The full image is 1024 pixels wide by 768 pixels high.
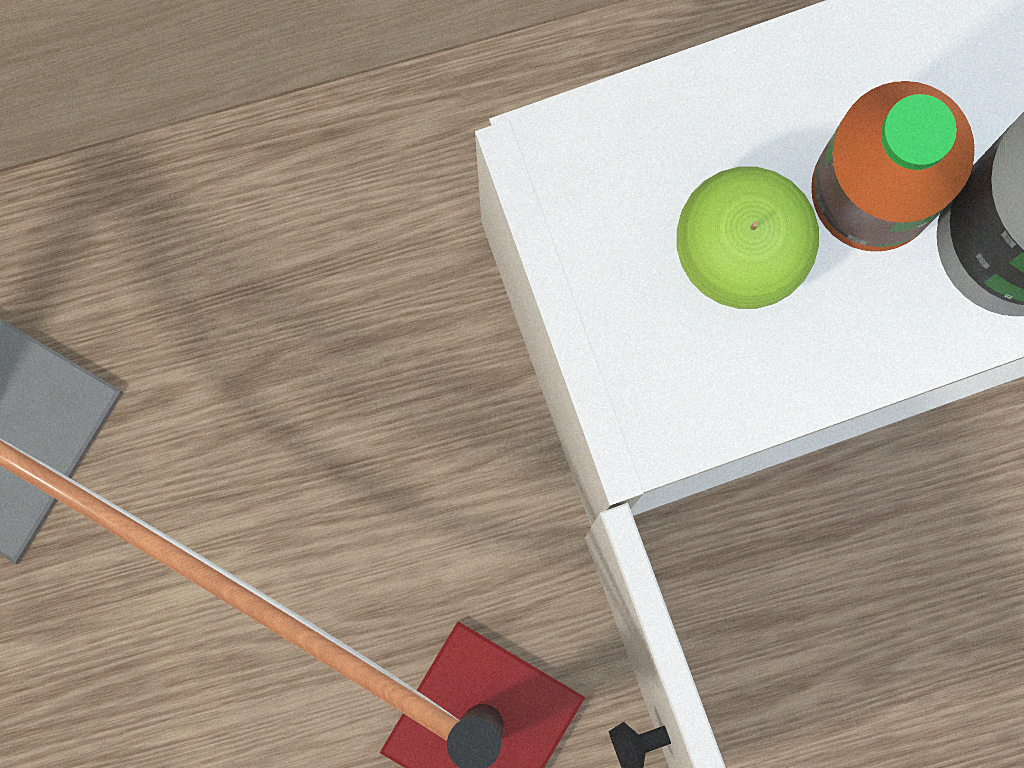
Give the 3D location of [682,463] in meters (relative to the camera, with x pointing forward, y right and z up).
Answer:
(1.286, 0.080, -0.037)

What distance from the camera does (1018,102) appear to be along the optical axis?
1.303 metres

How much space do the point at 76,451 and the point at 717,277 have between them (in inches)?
18.09

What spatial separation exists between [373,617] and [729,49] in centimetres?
42.1

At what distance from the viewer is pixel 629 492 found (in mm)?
1284

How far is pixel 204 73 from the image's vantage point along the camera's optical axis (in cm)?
222.2

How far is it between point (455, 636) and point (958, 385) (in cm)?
31.6

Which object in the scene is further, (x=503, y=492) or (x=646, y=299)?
(x=503, y=492)

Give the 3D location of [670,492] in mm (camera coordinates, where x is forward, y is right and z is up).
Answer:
(1540, 89, -61)

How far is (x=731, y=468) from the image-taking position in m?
1.541

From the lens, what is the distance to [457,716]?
5.016 feet

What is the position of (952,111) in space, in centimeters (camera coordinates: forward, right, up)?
(118.9, 19.1, 11.8)

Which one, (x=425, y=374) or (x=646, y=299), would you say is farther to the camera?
(x=425, y=374)

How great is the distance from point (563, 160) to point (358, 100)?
0.306 m

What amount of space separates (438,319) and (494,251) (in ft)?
0.185

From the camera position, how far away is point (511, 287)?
148.9 cm

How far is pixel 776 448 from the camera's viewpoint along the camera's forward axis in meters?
1.542

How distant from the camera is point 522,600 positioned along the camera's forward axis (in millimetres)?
1550

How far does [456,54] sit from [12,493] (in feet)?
1.166

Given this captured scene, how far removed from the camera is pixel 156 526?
1555 mm
